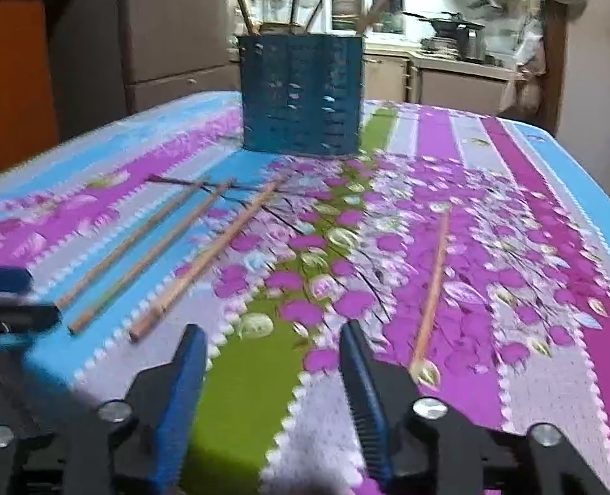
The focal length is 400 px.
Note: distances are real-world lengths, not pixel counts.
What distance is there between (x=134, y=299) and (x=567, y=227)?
36.4 cm

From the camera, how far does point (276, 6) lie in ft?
10.41

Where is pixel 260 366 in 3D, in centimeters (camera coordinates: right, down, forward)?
(-2.0, 5.7, 18.5)

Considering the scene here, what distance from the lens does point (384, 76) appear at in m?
2.94

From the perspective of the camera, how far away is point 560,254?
275 millimetres

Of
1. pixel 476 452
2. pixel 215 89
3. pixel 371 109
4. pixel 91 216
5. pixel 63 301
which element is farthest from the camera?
pixel 215 89

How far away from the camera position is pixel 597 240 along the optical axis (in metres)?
0.29

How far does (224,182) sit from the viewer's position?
37.9 cm

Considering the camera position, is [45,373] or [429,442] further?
[45,373]

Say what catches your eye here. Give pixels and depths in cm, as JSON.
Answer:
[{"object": "lone chopstick", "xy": [432, 291], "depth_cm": 22.9}, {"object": "holder", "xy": [301, 95], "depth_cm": 41.9}]

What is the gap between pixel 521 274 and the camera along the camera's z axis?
251 millimetres

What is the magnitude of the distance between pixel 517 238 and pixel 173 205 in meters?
0.29

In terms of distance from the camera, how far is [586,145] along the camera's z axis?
51.51 inches

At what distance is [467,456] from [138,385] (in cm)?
7.6

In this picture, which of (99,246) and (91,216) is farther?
(91,216)

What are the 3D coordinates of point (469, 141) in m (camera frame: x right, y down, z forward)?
(0.248, -0.157, 0.549)

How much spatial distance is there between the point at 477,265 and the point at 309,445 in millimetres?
177

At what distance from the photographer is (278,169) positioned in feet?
1.37
